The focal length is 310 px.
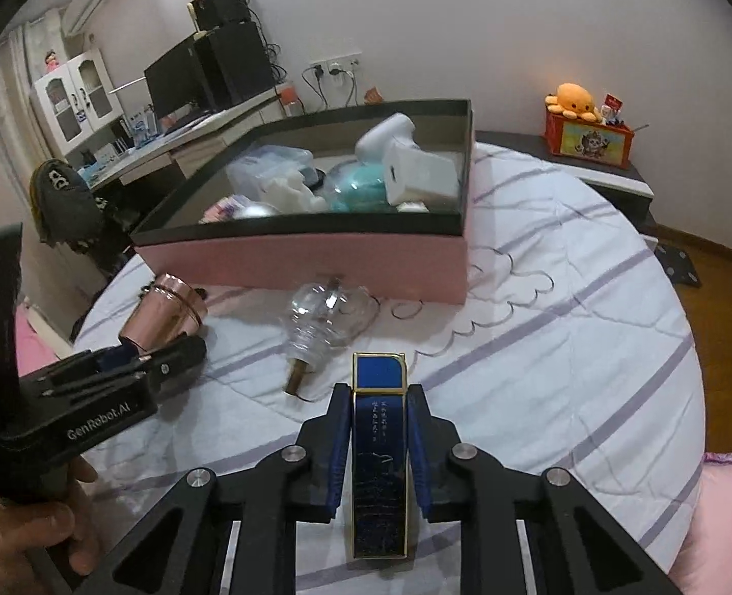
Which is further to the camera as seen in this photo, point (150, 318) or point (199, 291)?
point (199, 291)

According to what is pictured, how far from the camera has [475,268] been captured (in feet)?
0.614

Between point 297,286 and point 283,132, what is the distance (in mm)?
267

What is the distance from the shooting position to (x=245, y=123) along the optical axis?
40.62 inches

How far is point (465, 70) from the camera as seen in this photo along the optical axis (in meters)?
0.963

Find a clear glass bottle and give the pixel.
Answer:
[326, 319]

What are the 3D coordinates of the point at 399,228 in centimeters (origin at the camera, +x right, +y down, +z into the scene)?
(1.6, -3.3, 14.8)

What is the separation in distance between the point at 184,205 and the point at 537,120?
131.4 centimetres

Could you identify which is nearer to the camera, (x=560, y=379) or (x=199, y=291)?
(x=560, y=379)

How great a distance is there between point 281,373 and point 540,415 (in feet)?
0.440

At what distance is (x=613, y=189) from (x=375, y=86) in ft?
3.362

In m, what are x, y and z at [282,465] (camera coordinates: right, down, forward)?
(-0.021, 0.040, 0.067)

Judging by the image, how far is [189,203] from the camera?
29.0cm

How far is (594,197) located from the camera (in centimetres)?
21.2

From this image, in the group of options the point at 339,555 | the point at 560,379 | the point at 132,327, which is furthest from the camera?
the point at 132,327

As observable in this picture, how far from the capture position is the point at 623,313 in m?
0.138

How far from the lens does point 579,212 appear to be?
0.659 ft

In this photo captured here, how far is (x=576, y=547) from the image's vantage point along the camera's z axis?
0.035 metres
